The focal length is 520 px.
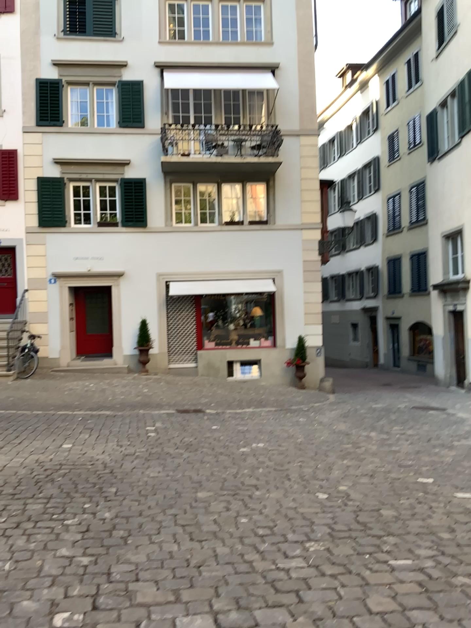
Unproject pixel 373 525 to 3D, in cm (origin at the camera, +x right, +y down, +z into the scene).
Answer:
(89, 140, 336)

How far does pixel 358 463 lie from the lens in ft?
15.5

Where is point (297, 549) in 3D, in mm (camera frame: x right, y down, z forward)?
(356, 1384, 2984)

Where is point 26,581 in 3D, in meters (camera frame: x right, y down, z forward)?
(-1.03, 1.37, 2.60)

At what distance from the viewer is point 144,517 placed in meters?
3.46

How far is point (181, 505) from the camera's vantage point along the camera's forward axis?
12.1 feet

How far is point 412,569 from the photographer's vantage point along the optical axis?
2.76m

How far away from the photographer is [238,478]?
14.2 ft

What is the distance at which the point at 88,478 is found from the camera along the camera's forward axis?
14.1 ft

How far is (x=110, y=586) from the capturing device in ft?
8.40

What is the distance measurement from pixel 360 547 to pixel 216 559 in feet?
2.78

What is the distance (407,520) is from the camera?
3.45 metres

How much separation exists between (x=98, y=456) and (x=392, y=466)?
273 cm

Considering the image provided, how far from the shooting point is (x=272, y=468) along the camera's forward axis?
4617 mm
